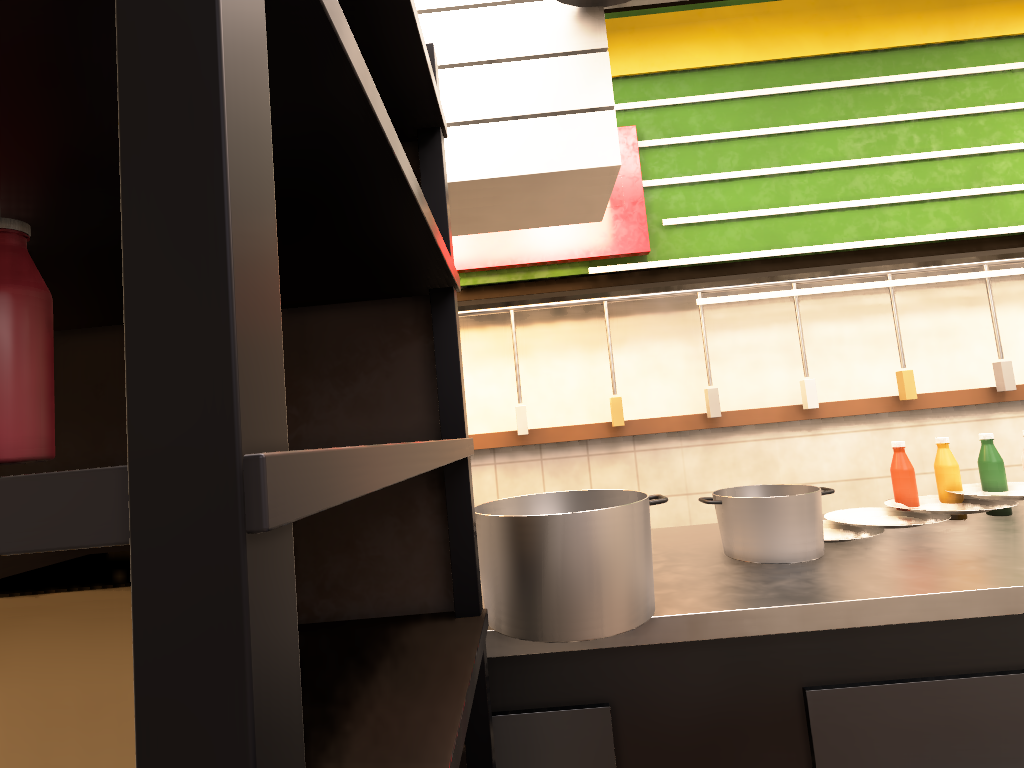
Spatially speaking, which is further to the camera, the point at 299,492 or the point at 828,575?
the point at 828,575

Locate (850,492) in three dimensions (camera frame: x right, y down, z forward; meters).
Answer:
(1.281, 0.411, 2.104)

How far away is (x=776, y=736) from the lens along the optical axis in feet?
3.57

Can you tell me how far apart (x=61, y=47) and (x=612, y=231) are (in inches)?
74.83

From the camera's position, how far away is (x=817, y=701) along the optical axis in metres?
1.08

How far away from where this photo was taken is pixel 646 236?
2093mm

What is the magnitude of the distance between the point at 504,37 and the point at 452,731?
1.54 metres

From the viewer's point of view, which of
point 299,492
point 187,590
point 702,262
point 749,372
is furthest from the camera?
point 749,372

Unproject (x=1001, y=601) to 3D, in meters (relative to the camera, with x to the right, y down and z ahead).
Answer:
(0.908, 0.403, 1.031)

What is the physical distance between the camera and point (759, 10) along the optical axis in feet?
7.15

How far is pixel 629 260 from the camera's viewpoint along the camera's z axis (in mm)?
2127

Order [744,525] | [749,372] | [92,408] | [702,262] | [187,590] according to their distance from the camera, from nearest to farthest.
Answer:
[187,590], [92,408], [744,525], [702,262], [749,372]

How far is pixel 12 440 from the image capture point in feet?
1.79

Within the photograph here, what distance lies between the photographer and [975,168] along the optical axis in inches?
83.43

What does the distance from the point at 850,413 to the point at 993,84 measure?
1.39 m

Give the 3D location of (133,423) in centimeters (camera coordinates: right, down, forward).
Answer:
(-14.4, 1.5, 21.1)

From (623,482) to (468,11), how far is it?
1608mm

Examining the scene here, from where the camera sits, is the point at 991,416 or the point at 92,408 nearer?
the point at 92,408

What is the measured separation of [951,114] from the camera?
83.79 inches

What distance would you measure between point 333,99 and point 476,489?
182.5 cm

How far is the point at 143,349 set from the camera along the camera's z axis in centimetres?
21.4

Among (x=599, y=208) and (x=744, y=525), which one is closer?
(x=744, y=525)

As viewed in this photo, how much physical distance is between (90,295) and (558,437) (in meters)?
1.55
